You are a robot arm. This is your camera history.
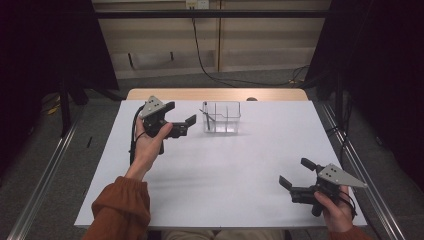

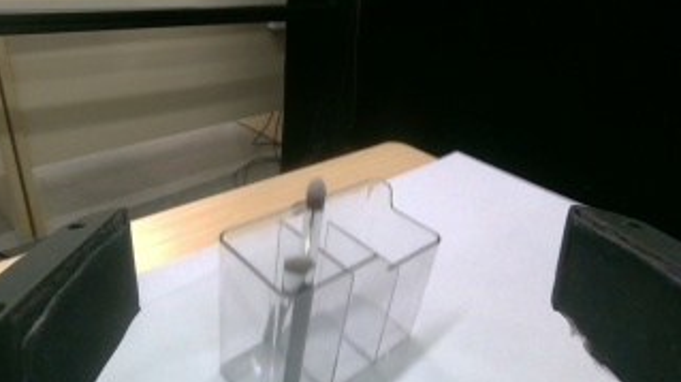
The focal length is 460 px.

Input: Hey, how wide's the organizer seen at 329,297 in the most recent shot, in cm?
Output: Around 14.6 centimeters
